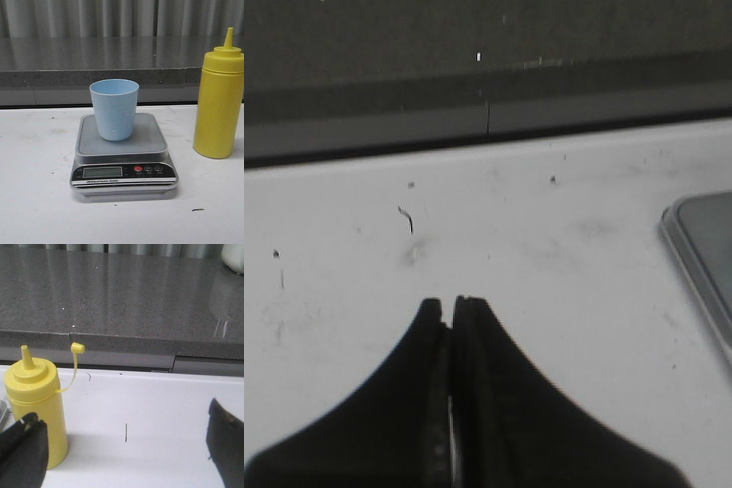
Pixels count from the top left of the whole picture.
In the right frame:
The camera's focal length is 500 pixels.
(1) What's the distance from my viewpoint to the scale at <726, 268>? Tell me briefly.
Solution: Close to 0.410 meters.
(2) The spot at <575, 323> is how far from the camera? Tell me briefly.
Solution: Approximately 0.418 meters.
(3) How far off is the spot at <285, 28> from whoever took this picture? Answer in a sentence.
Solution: It's about 0.500 meters away.
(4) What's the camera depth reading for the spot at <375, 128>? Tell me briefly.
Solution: Looks like 0.501 meters.
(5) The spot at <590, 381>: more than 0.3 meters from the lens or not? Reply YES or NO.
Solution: YES
